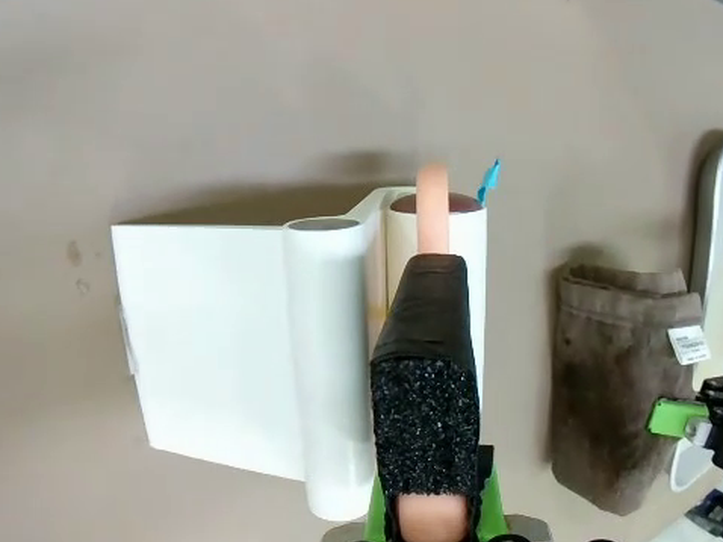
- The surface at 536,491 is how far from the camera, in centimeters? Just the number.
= 39
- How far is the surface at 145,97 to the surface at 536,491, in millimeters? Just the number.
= 376
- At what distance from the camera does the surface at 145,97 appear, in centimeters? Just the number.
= 21
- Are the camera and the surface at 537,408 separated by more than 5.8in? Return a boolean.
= true
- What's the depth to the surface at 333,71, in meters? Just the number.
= 0.24
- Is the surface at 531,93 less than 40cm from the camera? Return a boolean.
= true
